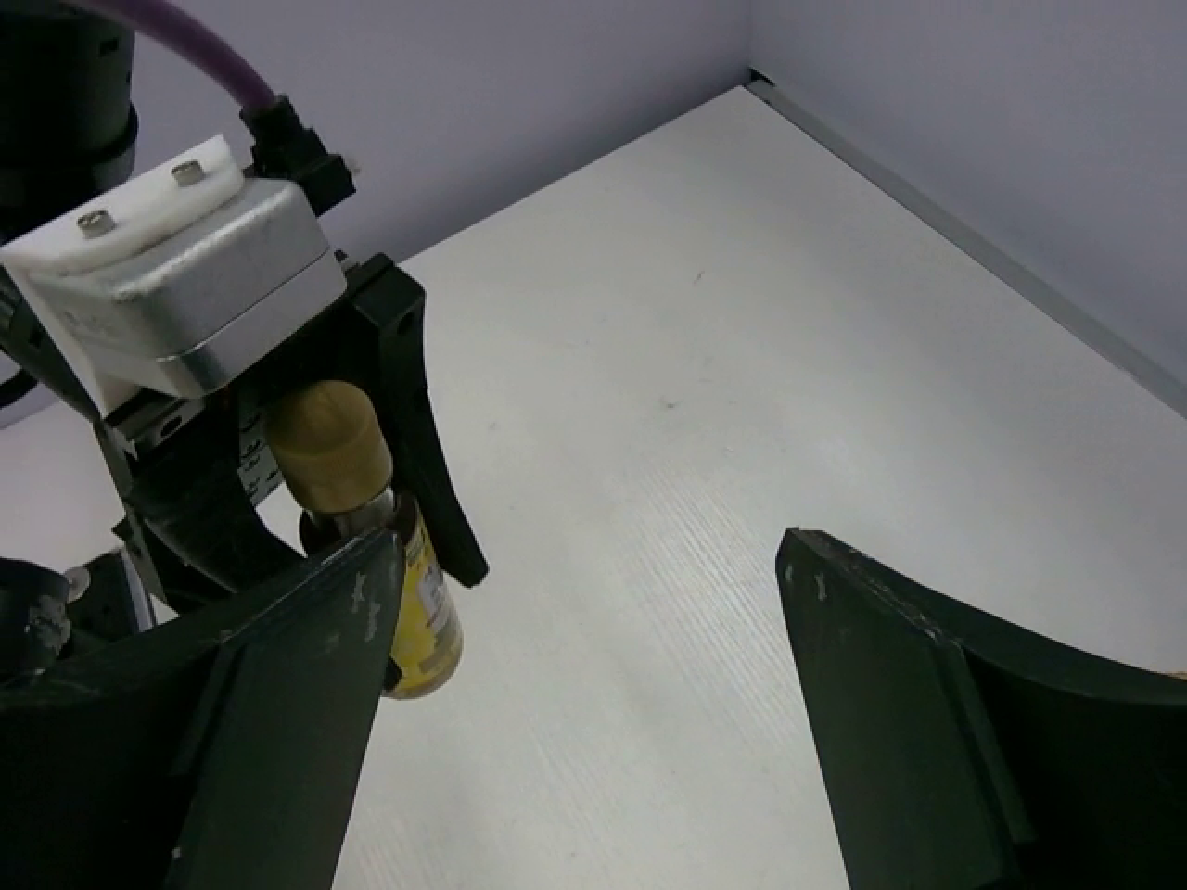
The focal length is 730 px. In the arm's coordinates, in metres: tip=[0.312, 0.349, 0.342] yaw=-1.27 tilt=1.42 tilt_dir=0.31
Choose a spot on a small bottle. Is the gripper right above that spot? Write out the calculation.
Small bottle: pixel (323, 434)
Going straight down, the gripper lands at: (668, 781)
Gap right in the picture ≈ -0.066 m
Gap up in the picture ≈ 0.036 m
Picture right, in the arm's axes = (cos(yaw), sin(yaw)) = (cos(-1.27), sin(-1.27)) = (0.296, -0.955)
Picture up, in the arm's axes = (-sin(yaw), cos(yaw)) = (0.955, 0.296)
Move = gap right × picture right + gap up × picture up = -0.066 × (0.296, -0.955) + 0.036 × (0.955, 0.296) = (0.015, 0.074) m
Target = tip + move = (0.312, 0.349) + (0.015, 0.074) = (0.327, 0.423) m
Distance to move = √(0.015² + 0.074²) = 0.076 m
Lined up (within 0.02 m)? 0.076 ≥ 0.02, so no
